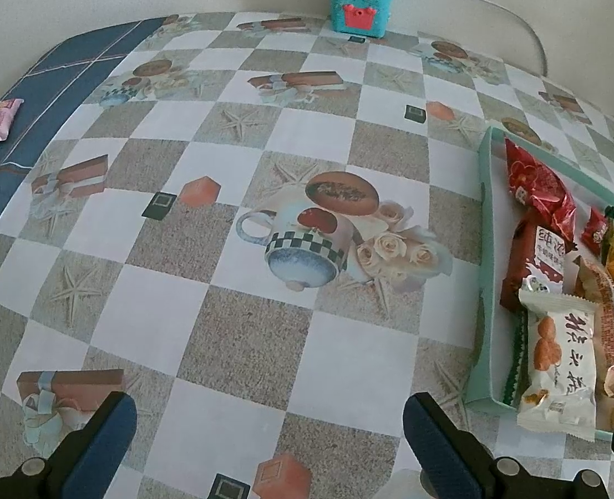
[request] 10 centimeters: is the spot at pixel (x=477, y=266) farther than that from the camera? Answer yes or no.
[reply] yes
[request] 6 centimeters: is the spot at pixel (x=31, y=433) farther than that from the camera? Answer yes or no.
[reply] yes
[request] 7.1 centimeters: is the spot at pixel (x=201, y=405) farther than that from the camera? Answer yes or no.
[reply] yes
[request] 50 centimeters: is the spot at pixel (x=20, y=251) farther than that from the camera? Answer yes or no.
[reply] no
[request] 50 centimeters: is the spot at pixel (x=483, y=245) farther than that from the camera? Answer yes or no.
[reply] no
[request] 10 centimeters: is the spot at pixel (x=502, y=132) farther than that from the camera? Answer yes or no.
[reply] yes
